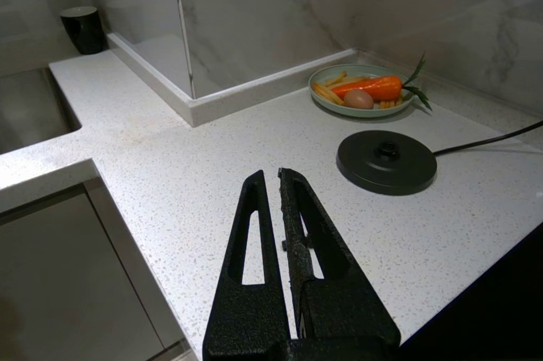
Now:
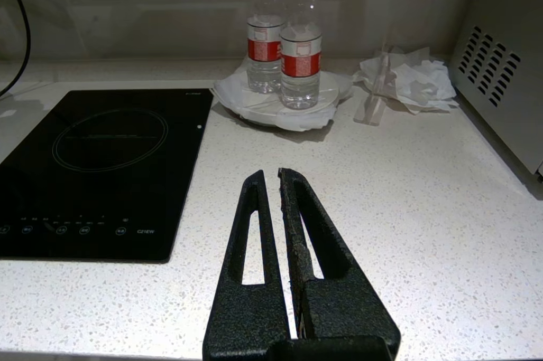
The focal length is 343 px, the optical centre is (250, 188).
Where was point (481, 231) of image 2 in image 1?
out of view
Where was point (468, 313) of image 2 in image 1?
out of view
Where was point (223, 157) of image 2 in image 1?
[423, 202]
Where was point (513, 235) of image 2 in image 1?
out of view
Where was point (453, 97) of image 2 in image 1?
out of view
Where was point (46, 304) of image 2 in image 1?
hidden
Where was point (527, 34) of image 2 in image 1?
out of view
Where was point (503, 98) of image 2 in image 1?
out of view
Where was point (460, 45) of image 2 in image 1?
out of view
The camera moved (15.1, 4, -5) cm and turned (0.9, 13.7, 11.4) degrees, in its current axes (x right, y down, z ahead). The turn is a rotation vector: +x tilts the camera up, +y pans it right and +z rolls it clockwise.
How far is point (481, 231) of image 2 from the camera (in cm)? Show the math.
Same point in image 1: out of view, so can't triangulate
Estimated depth ~ 39.5 cm
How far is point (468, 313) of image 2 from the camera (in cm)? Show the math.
Same point in image 1: out of view, so can't triangulate
Estimated depth ~ 32.2 cm
